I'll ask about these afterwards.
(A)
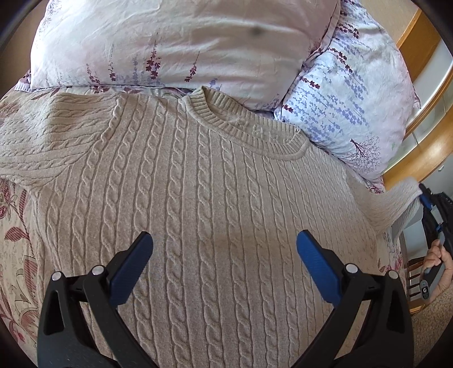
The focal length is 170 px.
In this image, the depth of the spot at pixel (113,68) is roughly 15.7 cm.
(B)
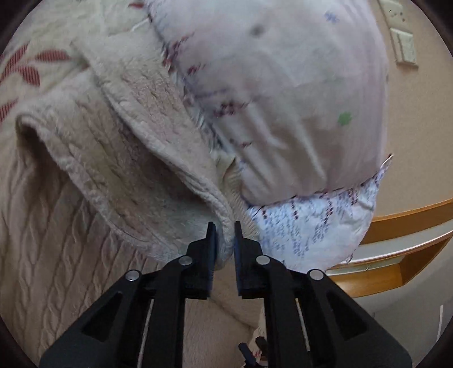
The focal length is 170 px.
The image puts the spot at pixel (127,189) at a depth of 10.6 cm.
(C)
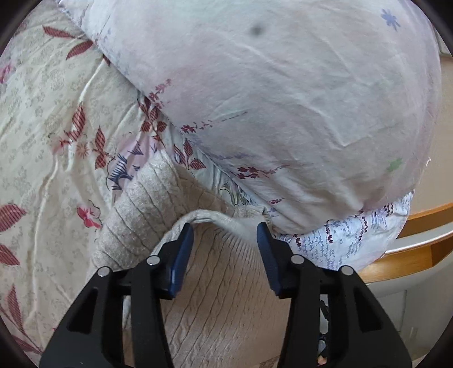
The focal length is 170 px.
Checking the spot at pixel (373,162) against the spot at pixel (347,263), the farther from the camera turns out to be the spot at pixel (347,263).
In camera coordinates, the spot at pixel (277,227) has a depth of 25.3 cm.
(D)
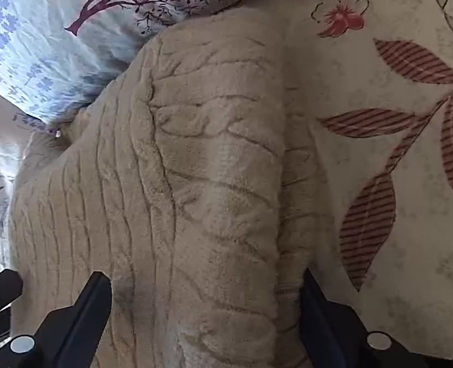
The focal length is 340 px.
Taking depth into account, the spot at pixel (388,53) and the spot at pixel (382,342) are 9.3 cm apart.
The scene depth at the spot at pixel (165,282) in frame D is 10.5 cm.
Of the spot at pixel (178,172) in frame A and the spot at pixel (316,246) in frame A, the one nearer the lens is the spot at pixel (316,246) in frame A.
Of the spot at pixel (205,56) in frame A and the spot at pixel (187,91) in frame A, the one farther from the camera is the spot at pixel (187,91) in frame A.
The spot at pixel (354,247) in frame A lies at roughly 20.2 cm from the camera.
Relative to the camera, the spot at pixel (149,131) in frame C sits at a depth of 12.8 cm.
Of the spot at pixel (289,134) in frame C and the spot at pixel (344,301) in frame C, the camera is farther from the spot at pixel (289,134) in frame C.
